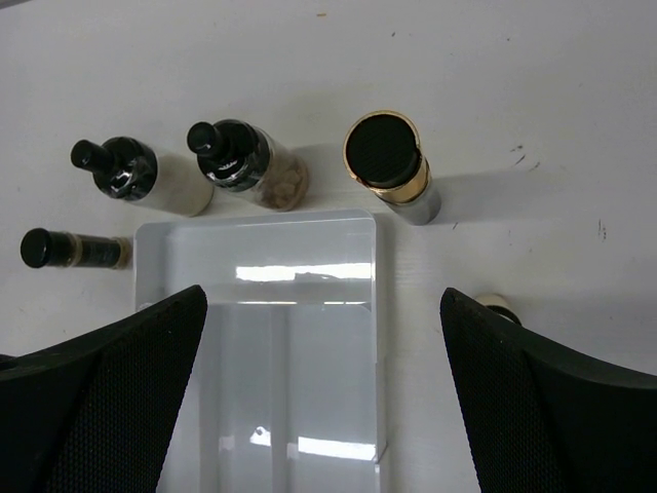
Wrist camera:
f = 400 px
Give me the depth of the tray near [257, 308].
42.4 centimetres.

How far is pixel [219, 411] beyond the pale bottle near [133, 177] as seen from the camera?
6.9 centimetres.

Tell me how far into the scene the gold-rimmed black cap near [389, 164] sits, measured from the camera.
22.0 centimetres.

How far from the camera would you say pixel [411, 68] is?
39.5 centimetres.

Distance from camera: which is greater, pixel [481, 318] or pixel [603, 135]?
Pixel [603, 135].

